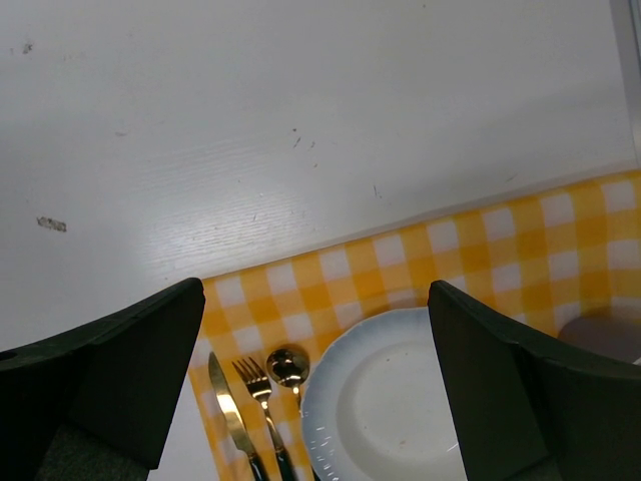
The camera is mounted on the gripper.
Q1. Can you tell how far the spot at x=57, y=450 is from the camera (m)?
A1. Approx. 0.074 m.

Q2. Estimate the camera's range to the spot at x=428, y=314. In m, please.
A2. Approx. 0.331 m.

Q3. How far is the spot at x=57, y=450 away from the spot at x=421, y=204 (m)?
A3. Approx. 0.325 m.

